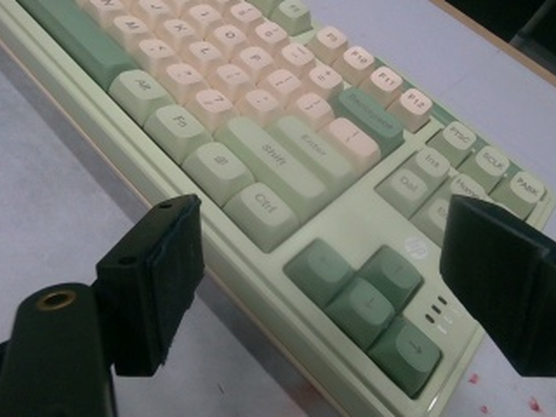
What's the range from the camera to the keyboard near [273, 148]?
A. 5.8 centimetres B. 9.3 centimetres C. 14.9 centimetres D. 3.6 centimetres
C

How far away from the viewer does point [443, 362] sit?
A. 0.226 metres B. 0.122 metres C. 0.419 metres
B

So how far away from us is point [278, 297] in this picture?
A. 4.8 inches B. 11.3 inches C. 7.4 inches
A

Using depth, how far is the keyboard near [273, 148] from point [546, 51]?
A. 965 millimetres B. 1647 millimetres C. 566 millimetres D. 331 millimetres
B

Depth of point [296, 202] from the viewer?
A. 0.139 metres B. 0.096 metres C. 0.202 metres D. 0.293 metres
A

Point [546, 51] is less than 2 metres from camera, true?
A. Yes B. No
A

